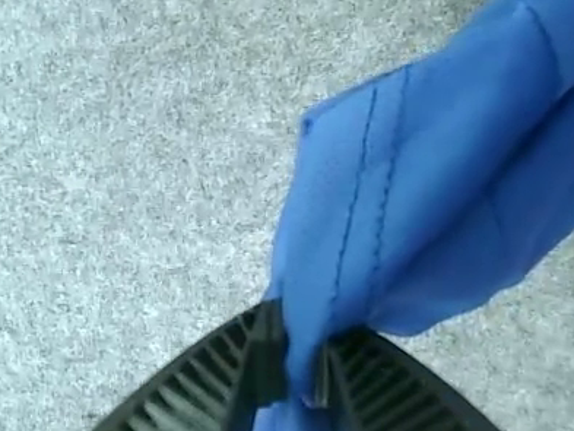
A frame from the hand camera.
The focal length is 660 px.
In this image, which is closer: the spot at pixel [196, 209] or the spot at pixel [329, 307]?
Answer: spot at pixel [329, 307]
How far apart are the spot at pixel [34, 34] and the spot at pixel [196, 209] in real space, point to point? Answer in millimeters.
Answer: 104
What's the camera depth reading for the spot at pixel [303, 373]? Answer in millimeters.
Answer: 121
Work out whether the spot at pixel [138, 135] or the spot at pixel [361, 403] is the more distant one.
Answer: spot at pixel [138, 135]
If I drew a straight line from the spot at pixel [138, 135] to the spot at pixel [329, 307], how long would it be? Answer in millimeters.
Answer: 174
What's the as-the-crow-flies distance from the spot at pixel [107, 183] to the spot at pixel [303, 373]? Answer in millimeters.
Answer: 185
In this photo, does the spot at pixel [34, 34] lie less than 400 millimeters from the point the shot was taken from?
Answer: Yes
